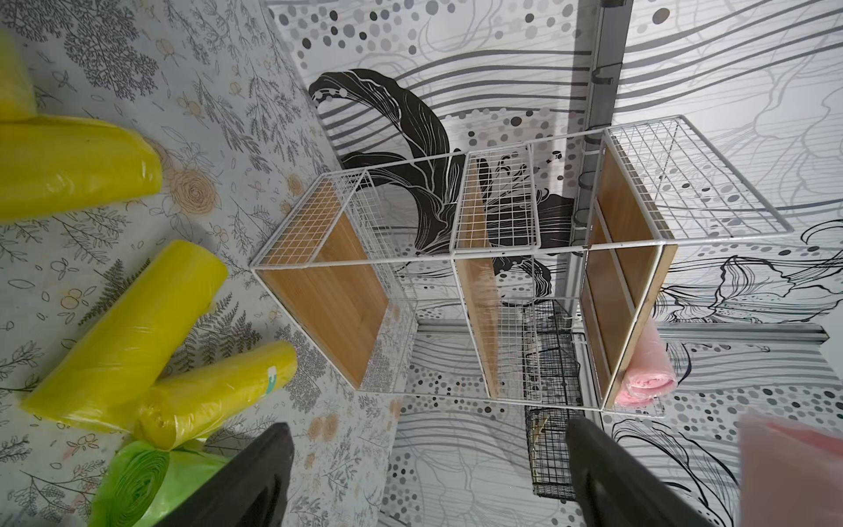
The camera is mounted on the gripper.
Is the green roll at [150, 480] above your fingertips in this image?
No.
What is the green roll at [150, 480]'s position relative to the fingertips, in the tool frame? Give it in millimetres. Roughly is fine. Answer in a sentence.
It needs 208 millimeters left, 148 millimeters down and 68 millimeters forward.
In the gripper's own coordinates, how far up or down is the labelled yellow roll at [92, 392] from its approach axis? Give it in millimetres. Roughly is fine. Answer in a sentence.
The up/down offset of the labelled yellow roll at [92, 392] from the tool axis, in the gripper frame, is 61 millimeters down.
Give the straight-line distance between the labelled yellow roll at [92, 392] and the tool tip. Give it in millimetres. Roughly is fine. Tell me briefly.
About 227 millimeters straight-line.
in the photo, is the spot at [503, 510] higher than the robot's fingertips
No.
